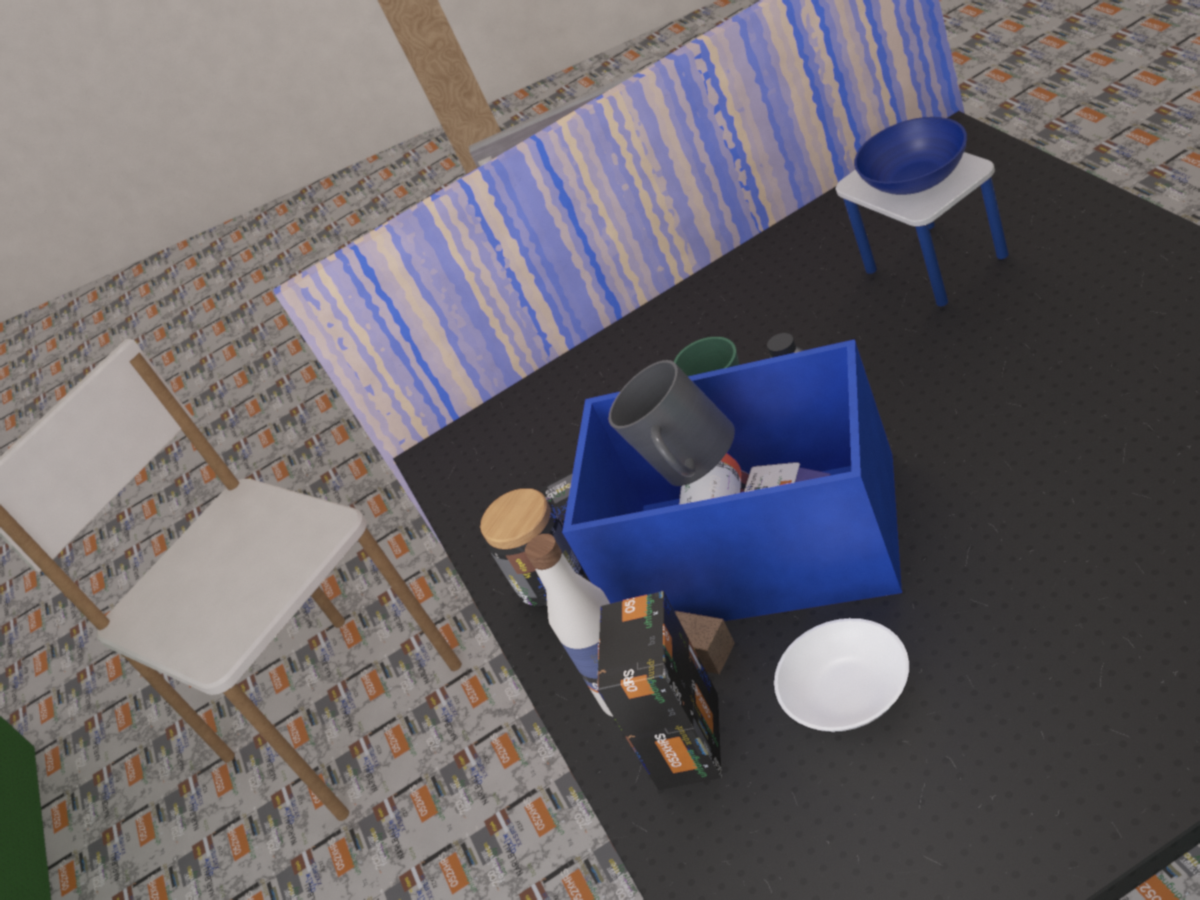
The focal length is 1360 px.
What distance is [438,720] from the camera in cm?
276.8

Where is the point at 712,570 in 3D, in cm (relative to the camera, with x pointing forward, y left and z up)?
(136.6, -11.3, -12.1)

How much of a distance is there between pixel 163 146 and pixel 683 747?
159.73 inches

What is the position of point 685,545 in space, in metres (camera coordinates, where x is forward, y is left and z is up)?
(1.344, -0.085, -0.095)

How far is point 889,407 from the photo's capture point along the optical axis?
5.112 ft

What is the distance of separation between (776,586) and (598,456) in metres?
0.244

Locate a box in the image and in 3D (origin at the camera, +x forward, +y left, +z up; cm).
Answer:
[659,691], at (119.4, -5.2, -21.2)

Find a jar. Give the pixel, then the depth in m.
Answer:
(513, 535), 1.464 m

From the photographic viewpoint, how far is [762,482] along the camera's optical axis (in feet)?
4.727

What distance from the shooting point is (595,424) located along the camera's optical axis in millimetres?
1484

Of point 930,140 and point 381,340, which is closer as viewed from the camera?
point 930,140

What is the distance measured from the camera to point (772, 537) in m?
1.323

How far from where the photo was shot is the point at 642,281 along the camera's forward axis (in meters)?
1.879

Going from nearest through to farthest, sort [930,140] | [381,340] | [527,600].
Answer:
[527,600] → [930,140] → [381,340]

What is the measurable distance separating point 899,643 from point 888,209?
1.876 ft

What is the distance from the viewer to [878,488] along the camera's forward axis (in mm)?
1347

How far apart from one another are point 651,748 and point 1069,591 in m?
0.423

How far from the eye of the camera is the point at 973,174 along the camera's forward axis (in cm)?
159.1

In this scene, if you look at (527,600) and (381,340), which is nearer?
(527,600)
